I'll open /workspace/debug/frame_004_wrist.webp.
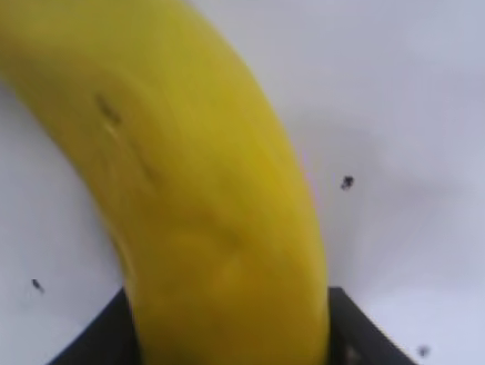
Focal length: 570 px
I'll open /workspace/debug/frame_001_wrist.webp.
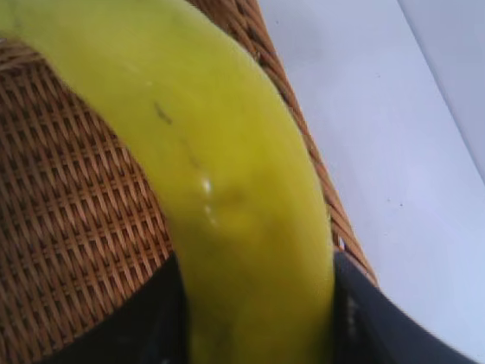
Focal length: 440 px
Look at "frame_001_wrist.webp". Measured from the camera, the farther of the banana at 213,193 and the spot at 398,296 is the spot at 398,296.
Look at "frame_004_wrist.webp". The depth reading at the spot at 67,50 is 87 mm.
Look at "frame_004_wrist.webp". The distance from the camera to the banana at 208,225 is 87 mm.
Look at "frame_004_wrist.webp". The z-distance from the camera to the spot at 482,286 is 134 mm.
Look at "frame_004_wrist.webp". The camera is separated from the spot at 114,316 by 101 mm.
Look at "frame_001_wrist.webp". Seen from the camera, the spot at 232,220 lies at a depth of 86 mm.
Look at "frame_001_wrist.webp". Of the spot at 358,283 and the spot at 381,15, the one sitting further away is the spot at 381,15.
